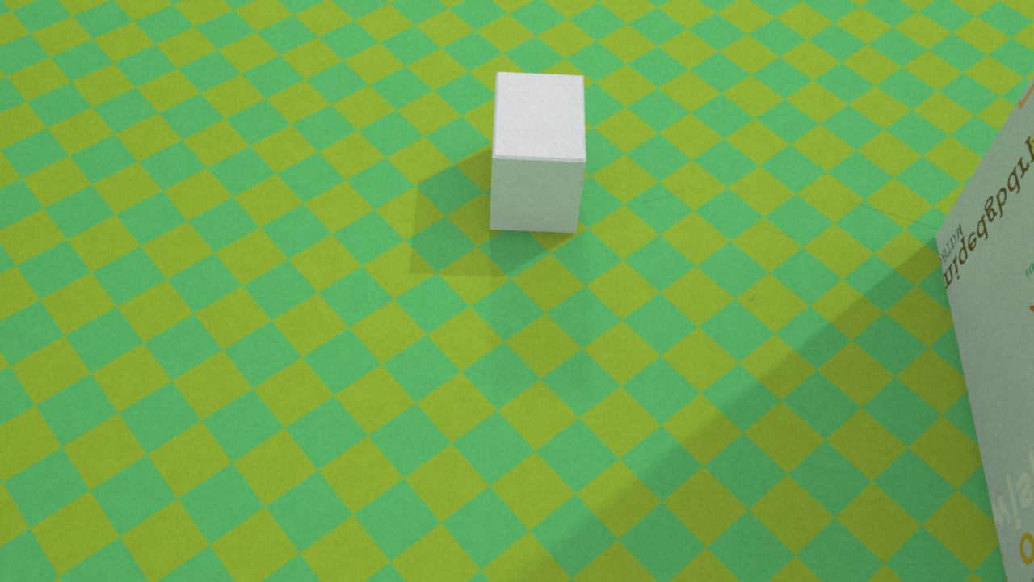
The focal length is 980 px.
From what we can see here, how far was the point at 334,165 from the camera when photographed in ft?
1.27

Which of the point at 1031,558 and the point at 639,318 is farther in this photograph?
the point at 639,318

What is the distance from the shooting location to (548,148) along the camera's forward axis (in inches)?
13.48

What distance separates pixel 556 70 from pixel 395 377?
0.550 feet

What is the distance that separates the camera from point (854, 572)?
0.30 metres

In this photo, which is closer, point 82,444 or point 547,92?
point 82,444

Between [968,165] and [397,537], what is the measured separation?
0.28m

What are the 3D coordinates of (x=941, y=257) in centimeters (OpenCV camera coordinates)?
(16.1, -1.3, 37.1)

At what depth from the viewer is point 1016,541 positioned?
0.29m

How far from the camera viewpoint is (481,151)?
0.40 metres

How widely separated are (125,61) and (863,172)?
0.31 m

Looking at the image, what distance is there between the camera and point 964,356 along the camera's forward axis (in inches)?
13.51

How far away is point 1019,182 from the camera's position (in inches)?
12.41

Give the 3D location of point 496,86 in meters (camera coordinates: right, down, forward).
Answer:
(-0.008, -0.075, 0.360)

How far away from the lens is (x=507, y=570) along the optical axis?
29.5 centimetres

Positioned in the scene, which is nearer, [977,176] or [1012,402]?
[1012,402]

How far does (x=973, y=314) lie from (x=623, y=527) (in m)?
0.15
